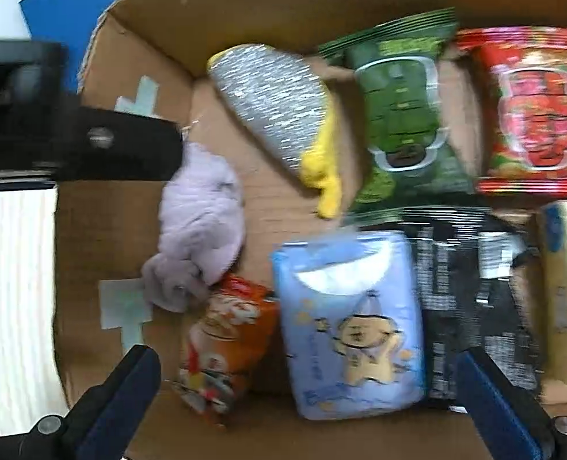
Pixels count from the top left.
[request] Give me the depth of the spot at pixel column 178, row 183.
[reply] Depth: 8 inches.
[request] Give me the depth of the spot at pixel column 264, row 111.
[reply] Depth: 7 inches.
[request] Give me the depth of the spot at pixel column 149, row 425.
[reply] Depth: 7 inches.
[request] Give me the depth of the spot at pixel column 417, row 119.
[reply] Depth: 7 inches.
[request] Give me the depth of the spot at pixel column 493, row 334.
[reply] Depth: 6 inches.
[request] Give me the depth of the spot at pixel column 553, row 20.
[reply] Depth: 6 inches.
